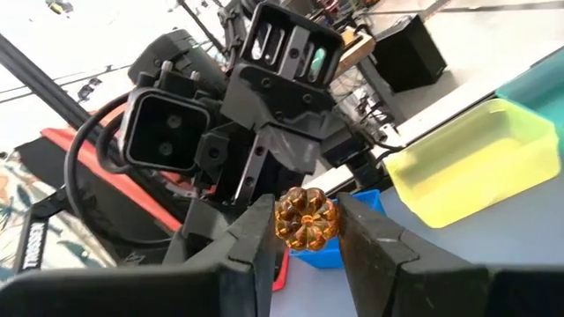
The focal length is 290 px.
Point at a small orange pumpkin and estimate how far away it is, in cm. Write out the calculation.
Pixel: (306, 211)
Edges: (306, 189), (306, 249)
Span in pixels = 249 - 189 = 60 px
Physical span: about 2.1 cm
Distance = focal length * physical span / span in pixels = 290 * 2.1 / 60 = 10.2 cm
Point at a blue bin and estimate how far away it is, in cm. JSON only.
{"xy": [326, 259], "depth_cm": 45.4}
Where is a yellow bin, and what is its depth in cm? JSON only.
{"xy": [447, 167], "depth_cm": 46.5}
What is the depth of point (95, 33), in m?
3.26
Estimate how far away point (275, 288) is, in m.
0.53
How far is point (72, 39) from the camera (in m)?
3.15
